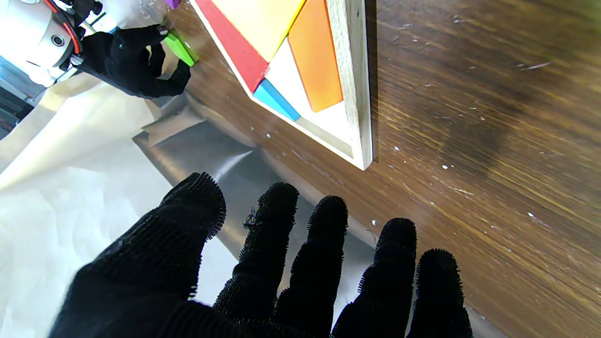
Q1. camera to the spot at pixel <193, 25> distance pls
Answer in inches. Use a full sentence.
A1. The distance between the camera and the spot at pixel <193, 25> comes out to 11.5 inches.

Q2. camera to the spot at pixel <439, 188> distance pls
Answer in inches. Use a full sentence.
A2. The distance between the camera and the spot at pixel <439, 188> comes out to 7.0 inches.

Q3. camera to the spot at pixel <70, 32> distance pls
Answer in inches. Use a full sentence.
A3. The distance between the camera and the spot at pixel <70, 32> comes out to 11.7 inches.

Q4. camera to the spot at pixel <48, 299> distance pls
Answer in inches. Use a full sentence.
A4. The distance between the camera and the spot at pixel <48, 299> comes out to 23.2 inches.

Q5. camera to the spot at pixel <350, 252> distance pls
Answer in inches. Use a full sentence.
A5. The distance between the camera and the spot at pixel <350, 252> comes out to 18.5 inches.

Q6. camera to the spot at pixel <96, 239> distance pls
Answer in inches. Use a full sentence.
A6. The distance between the camera and the spot at pixel <96, 239> comes out to 24.8 inches.

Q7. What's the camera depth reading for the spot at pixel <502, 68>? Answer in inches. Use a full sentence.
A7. The z-distance from the camera to the spot at pixel <502, 68> is 3.4 inches.

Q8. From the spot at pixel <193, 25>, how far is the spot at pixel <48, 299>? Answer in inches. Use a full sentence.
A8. Measured point to point, the spot at pixel <193, 25> and the spot at pixel <48, 299> are 28.1 inches apart.

